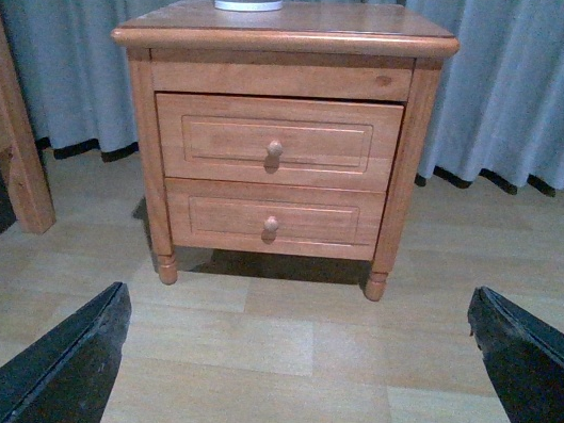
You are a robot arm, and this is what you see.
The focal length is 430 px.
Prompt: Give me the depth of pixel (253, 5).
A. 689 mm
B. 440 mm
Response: A

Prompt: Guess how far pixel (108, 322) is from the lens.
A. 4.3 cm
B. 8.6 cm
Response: B

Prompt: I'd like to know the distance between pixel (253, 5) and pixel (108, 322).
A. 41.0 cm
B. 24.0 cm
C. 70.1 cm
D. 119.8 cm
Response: C

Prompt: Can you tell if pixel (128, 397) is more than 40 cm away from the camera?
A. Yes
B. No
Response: A

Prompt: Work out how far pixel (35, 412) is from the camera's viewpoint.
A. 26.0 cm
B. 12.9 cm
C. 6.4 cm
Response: C

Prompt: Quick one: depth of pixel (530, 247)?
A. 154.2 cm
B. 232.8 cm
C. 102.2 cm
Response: C

